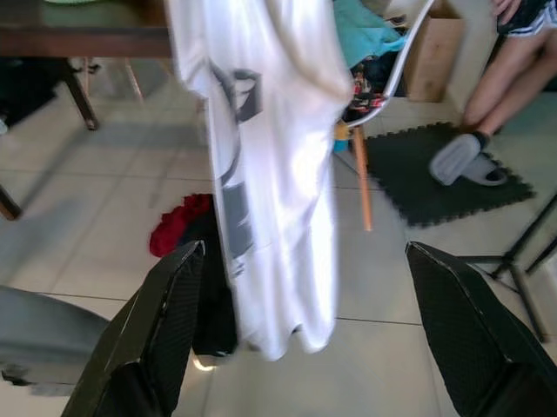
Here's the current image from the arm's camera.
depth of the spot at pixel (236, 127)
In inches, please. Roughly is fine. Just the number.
13

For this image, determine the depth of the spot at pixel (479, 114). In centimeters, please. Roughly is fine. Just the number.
126

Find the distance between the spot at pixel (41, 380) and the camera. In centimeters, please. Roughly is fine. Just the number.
45

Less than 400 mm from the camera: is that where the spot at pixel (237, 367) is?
no

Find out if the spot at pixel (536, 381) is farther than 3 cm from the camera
yes

